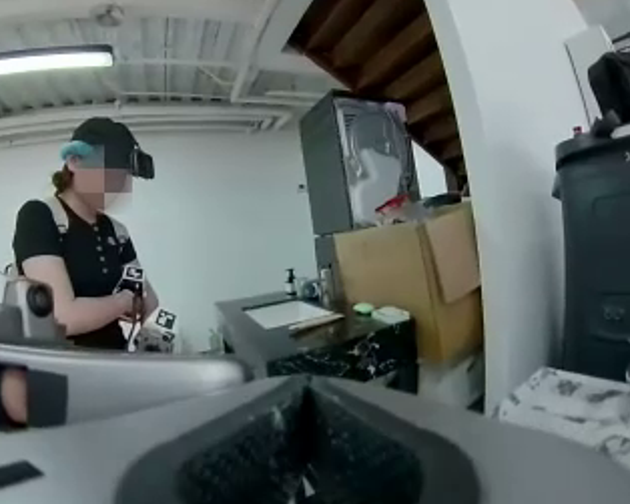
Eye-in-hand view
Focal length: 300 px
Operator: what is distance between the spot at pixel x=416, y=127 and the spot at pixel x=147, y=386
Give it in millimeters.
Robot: Approx. 3071 mm.
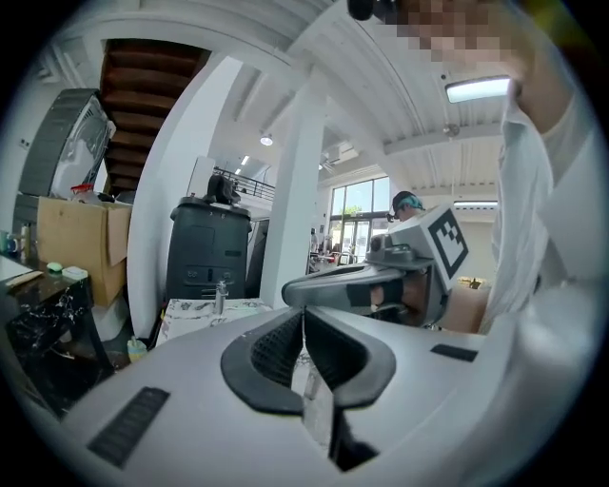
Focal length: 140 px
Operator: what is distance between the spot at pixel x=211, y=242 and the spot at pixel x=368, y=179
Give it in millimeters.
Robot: Approx. 7193 mm.
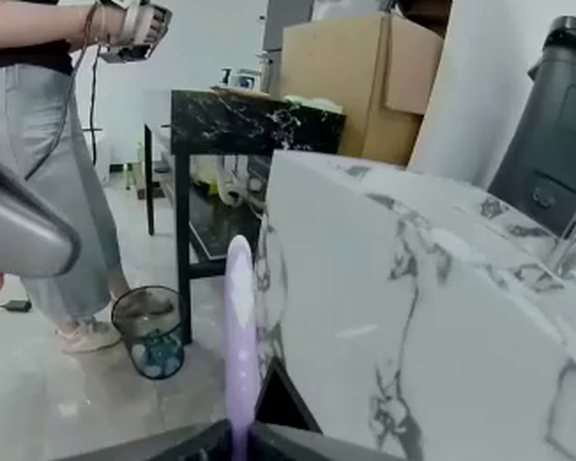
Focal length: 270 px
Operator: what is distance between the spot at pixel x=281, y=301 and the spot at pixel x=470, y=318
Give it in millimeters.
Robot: Approx. 189 mm.
